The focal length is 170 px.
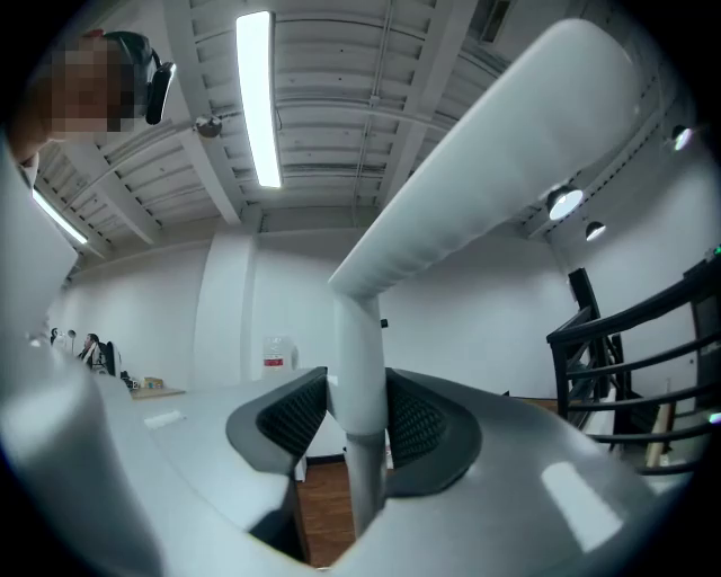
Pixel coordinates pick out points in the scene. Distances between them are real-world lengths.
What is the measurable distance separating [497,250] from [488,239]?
272 mm

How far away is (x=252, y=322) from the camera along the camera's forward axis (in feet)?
5.416

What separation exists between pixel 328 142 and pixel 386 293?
178.2 cm

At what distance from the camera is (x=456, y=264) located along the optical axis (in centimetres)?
231.2

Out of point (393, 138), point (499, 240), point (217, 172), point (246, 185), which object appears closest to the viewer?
point (217, 172)

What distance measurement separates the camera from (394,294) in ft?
6.573

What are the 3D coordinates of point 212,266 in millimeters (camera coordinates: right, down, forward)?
(-1606, -209, 1561)

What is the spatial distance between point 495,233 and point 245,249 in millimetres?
4191

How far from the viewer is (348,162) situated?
170.0 cm

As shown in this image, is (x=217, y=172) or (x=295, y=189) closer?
(x=217, y=172)

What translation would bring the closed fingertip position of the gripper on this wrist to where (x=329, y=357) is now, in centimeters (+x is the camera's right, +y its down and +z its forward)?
(-26.6, 68.8, 153.8)

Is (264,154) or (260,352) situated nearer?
(264,154)

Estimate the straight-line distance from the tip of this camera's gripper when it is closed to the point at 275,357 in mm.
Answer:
1551

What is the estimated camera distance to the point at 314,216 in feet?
7.214

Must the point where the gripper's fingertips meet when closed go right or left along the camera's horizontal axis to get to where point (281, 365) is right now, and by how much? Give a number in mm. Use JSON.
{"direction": "left", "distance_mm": 654}

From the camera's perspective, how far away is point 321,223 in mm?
2175

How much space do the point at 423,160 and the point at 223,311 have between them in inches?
109.29

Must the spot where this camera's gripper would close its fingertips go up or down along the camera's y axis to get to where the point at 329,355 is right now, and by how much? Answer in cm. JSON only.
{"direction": "down", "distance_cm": 66.6}

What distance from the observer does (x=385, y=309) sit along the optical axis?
75.78 inches

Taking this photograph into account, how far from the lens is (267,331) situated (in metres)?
1.643

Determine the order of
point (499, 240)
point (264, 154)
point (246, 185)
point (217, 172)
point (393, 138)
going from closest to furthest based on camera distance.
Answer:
point (264, 154), point (217, 172), point (393, 138), point (246, 185), point (499, 240)

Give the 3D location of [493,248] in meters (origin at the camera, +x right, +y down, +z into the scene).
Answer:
(2.540, -0.679, 2.601)

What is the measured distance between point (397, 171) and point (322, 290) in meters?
1.511

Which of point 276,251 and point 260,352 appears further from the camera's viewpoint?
point 276,251

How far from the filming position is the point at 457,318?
2.005 metres

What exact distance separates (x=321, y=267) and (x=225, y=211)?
4.280 ft

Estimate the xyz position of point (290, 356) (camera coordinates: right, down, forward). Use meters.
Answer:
(-0.609, 0.659, 1.442)
